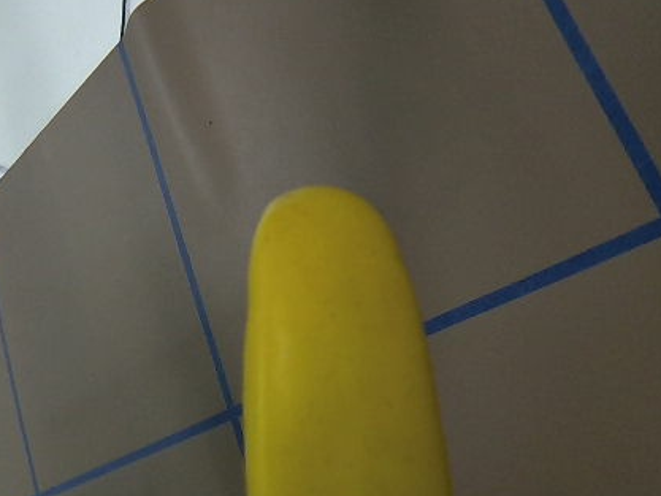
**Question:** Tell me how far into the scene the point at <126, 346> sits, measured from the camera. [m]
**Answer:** 0.756 metres.

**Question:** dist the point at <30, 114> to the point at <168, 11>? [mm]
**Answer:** 505 millimetres.

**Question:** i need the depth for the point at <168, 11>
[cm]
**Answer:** 68.8 centimetres.

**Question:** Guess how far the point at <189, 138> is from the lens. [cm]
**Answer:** 67.4 centimetres.

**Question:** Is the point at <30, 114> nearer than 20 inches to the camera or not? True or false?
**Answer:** False.

